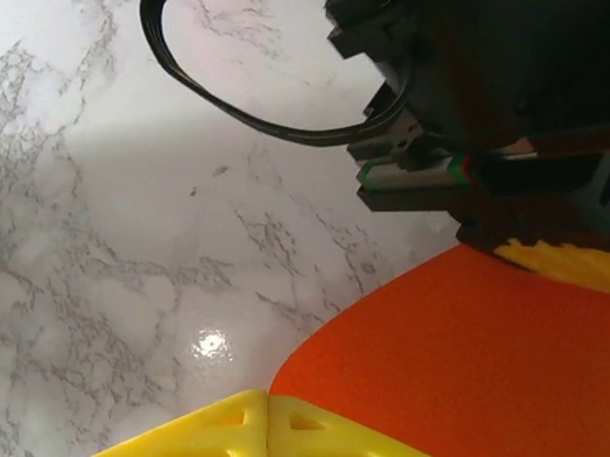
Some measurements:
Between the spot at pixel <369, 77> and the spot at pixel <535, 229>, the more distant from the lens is the spot at pixel <369, 77>.
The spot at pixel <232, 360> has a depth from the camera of 18.2 cm.
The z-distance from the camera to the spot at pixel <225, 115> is 25.3 cm.
